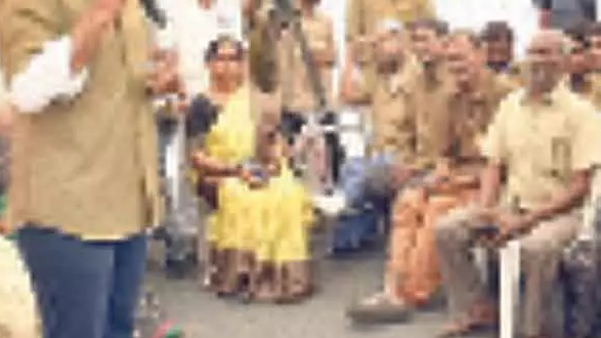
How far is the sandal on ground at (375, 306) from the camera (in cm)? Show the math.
Opposite edges: (346, 313), (412, 310)
Actual size ≈ 24.7 cm
Apparent size = √((412 - 346)² + (313 - 310)²) = 66 px
Focal length ≈ 1490 px
Distance from the camera = focal length · actual size / apparent size = 1490 · 24.7 / 66 = 557.6 cm
